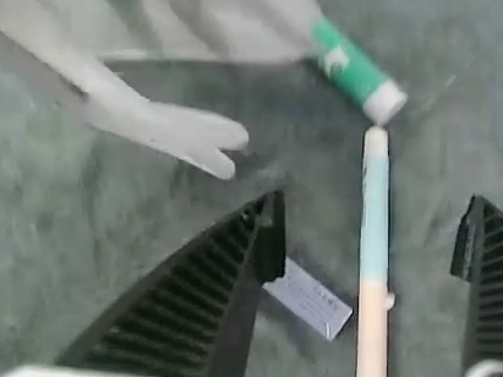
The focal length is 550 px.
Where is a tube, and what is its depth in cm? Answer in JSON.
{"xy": [350, 69], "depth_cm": 26.8}
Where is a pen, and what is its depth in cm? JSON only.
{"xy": [375, 186], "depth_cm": 25.5}
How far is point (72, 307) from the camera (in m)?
0.240
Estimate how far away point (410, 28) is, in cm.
29.8
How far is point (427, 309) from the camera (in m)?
0.244
